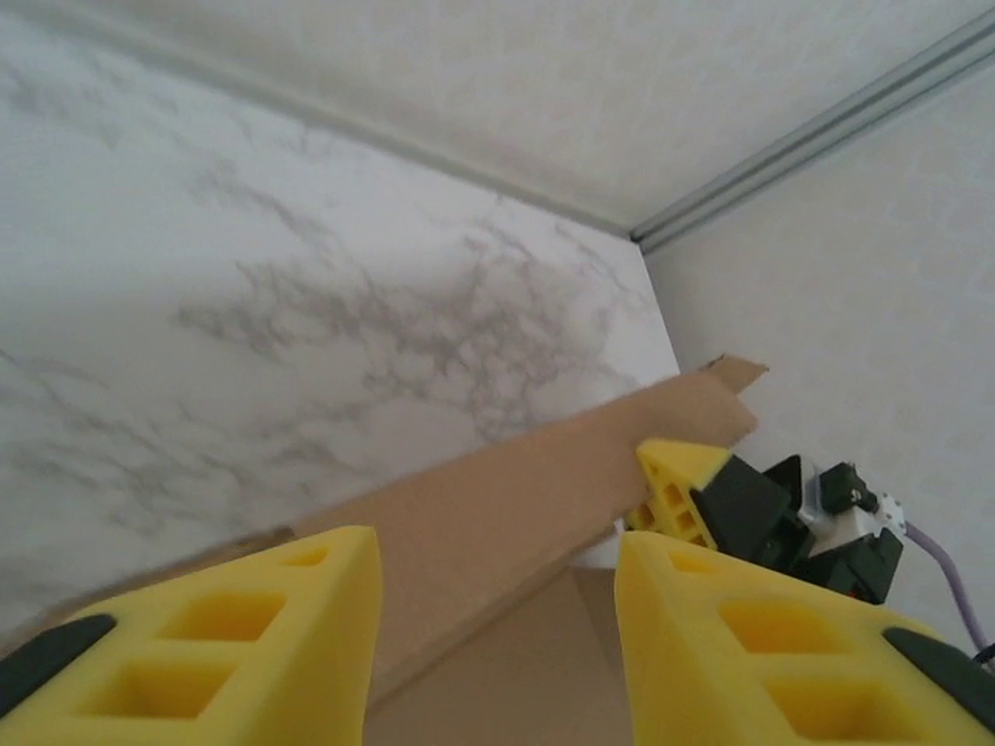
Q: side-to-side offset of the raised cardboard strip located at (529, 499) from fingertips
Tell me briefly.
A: Maybe 10mm to the right.
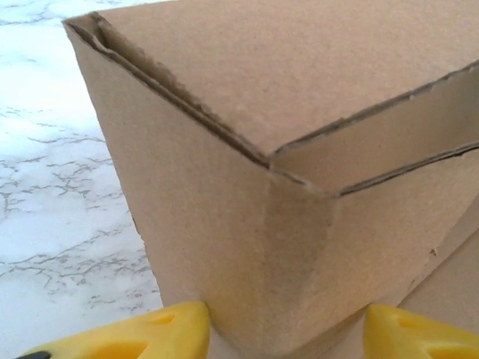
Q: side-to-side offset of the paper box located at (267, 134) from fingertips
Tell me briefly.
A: Maybe 3mm to the left.
